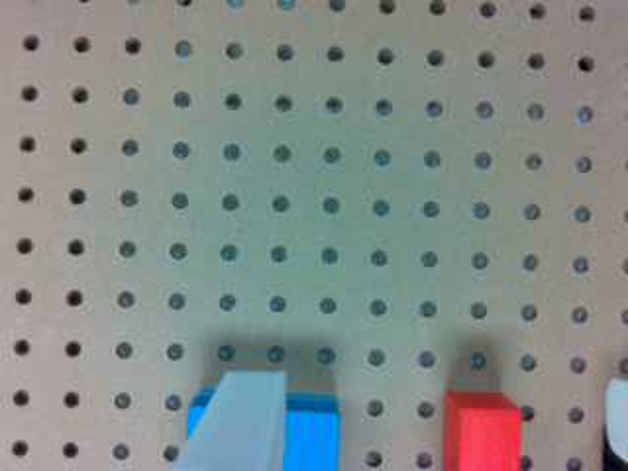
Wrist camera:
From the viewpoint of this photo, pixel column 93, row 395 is 30 cm away.
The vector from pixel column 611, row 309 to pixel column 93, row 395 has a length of 26 cm.
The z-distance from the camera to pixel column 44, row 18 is 30 cm.
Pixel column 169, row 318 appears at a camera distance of 30 cm.
